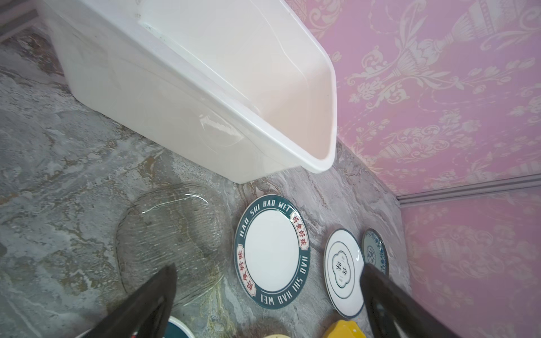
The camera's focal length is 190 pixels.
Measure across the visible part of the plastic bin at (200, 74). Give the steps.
Real span ~ 34.7 cm
Edges: (71, 91), (335, 91)
Apparent span = 335 - 71 = 264 px
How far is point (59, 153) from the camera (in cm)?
21.8
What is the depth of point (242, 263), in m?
0.304
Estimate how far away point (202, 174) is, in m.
0.316
